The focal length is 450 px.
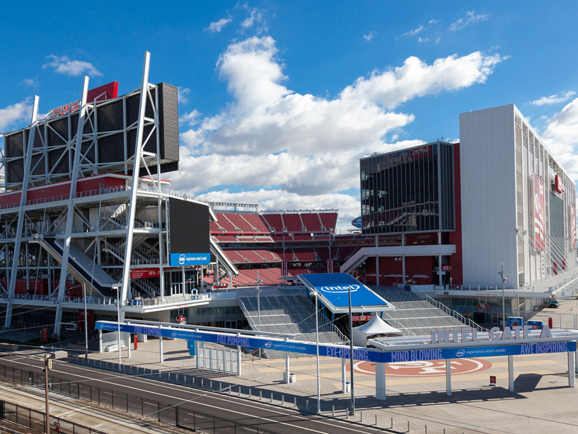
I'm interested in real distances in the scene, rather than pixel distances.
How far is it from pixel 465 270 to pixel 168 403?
52.1 meters

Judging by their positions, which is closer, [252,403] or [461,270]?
[252,403]

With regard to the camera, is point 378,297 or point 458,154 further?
point 458,154

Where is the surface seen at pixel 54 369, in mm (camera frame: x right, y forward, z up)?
(-21194, 40972, -13773)

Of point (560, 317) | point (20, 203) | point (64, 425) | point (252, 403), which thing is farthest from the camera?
point (20, 203)

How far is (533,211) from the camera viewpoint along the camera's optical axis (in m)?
75.5

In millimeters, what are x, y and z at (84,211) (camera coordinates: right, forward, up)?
(-28882, 63818, 796)

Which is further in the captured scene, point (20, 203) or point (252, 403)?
point (20, 203)

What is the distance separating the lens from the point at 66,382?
35239 mm

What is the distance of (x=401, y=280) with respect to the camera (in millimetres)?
77450

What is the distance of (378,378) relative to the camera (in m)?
31.7

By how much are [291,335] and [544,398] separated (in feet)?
59.6

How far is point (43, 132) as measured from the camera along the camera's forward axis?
233 ft

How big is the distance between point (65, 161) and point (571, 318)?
75.8 metres

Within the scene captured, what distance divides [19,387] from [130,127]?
35297 millimetres

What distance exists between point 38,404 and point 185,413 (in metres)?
10.2

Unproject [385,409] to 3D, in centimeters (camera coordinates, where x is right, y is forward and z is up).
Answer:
(627, 2943, -1253)

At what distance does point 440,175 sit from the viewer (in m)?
70.5

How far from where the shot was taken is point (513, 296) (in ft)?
198

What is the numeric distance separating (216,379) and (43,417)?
44.7 feet

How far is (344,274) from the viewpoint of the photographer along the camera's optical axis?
222ft

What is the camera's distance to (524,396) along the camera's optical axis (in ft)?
104

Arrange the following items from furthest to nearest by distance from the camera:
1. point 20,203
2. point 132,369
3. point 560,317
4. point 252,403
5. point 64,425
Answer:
1. point 20,203
2. point 560,317
3. point 132,369
4. point 252,403
5. point 64,425
